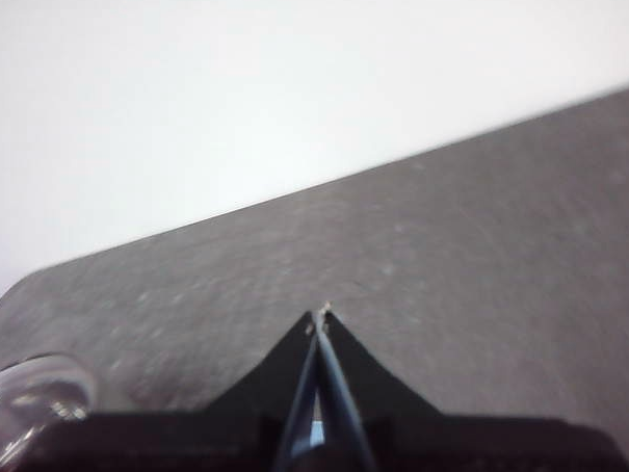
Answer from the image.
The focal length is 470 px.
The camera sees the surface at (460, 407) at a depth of 15.5 in.
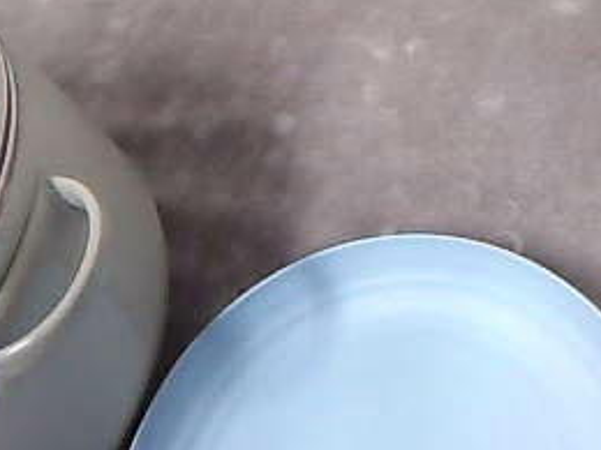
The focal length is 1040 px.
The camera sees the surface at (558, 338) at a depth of 15.0 in.
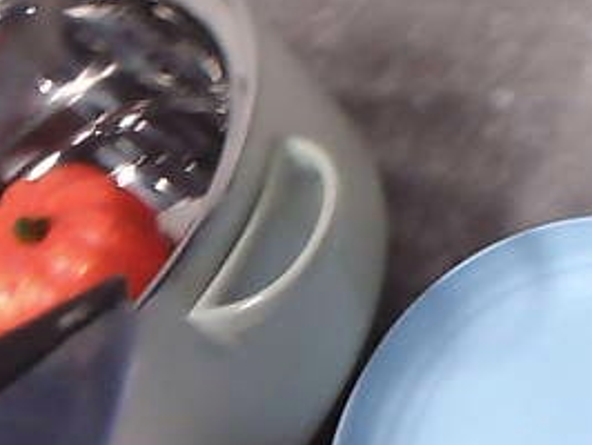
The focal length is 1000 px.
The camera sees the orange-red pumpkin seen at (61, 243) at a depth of 16.0 in.
